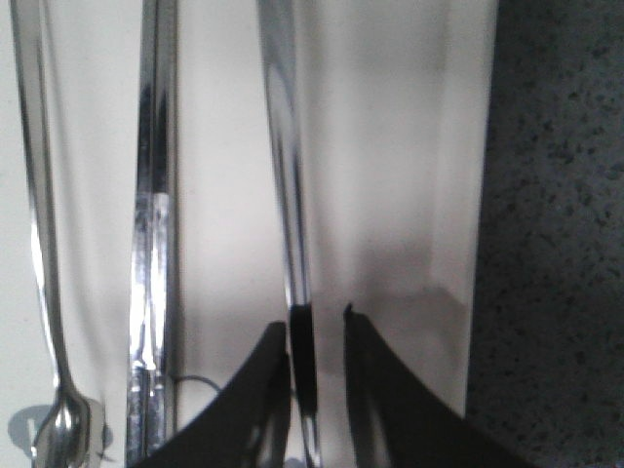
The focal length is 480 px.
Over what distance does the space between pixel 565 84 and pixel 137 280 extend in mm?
129

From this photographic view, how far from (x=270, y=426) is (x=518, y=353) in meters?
0.089

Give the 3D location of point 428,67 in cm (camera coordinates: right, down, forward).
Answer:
(3.2, -4.1, 12.8)

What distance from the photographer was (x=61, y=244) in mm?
140

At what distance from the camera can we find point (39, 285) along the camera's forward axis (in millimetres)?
141

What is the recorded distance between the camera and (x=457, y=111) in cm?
12.7

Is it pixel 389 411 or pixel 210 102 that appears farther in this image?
pixel 210 102

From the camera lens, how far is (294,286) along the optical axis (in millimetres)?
134

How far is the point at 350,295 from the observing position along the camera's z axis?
0.134 m

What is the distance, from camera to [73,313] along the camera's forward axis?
0.141 m

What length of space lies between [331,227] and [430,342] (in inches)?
1.64

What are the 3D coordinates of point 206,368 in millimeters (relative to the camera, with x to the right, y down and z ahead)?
(-30, 42, 139)

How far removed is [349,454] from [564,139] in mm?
105

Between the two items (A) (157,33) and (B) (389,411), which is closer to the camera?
(B) (389,411)

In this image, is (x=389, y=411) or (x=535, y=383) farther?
(x=535, y=383)

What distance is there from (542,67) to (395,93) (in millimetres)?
39

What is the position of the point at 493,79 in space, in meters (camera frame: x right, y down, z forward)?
(0.049, -0.038, 0.129)

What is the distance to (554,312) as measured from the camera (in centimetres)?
13.2

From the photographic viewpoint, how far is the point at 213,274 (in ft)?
0.450

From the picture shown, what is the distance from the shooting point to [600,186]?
0.129 metres
